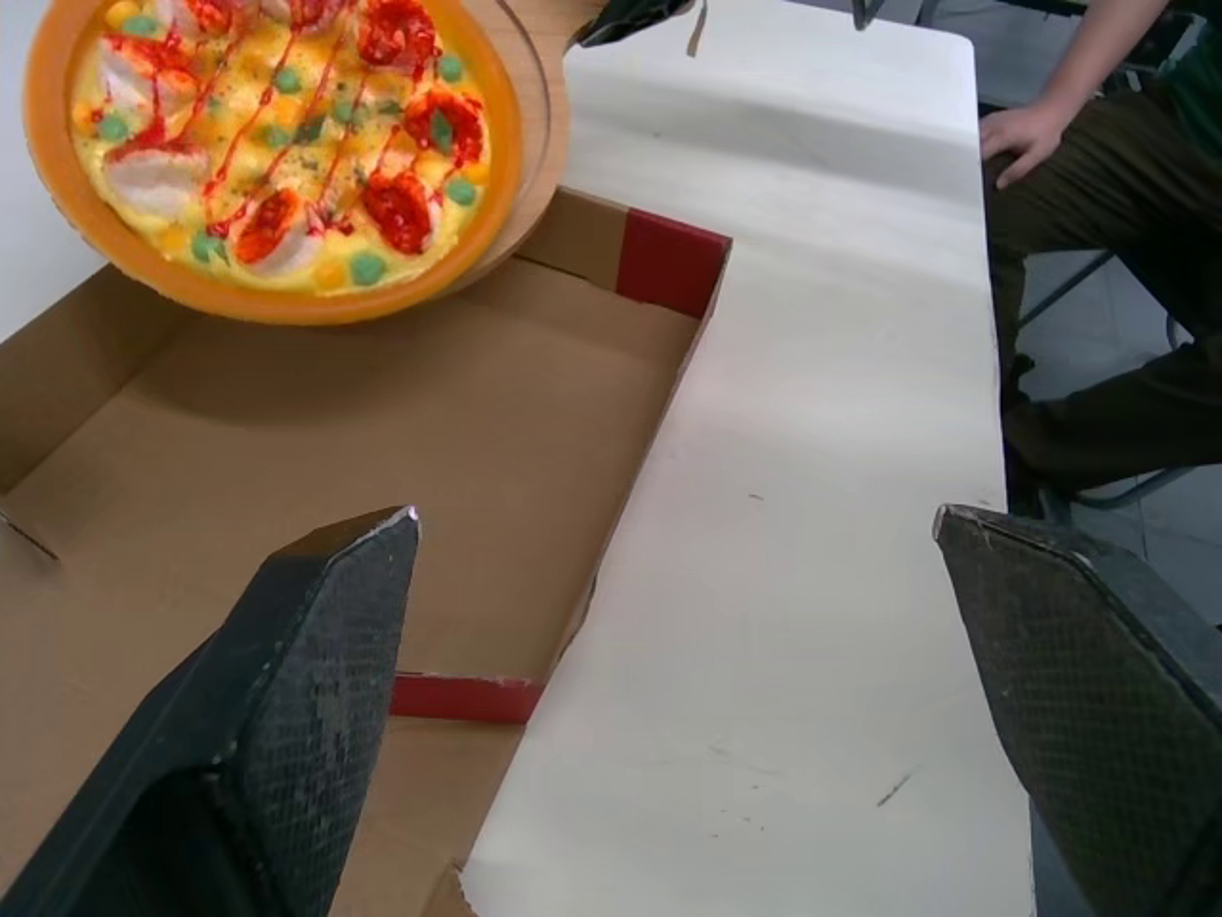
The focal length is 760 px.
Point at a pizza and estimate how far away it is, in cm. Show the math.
Location: (291, 144)
Edges: (75, 147), (489, 147)
Span in the image = 489 - 75 = 414 px
Physical span ≈ 13.9 cm
Depth = focal length × physical span / span in the image = 760 × 13.9 / 414 = 25.5 cm
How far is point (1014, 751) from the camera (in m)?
0.084
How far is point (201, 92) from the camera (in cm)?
26.3
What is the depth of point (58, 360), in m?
0.274
